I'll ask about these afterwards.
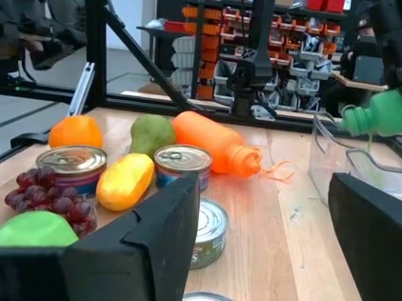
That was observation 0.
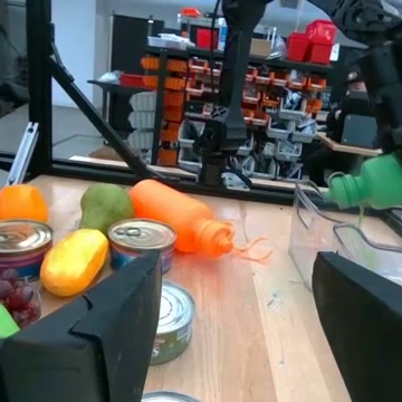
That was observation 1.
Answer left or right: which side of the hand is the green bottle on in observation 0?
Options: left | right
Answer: right
